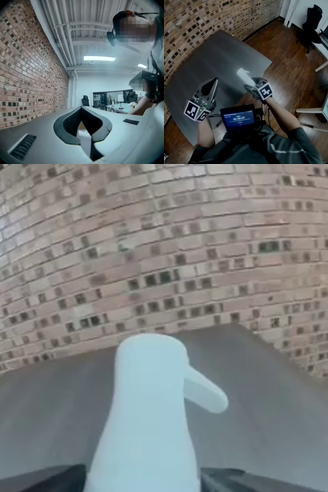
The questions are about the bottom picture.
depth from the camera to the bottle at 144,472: 7.0 centimetres.
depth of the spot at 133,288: 91.7 centimetres.
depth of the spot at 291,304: 95.2 centimetres.
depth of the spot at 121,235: 85.4 centimetres.
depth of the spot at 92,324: 95.8 centimetres.
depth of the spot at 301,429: 28.7 centimetres.
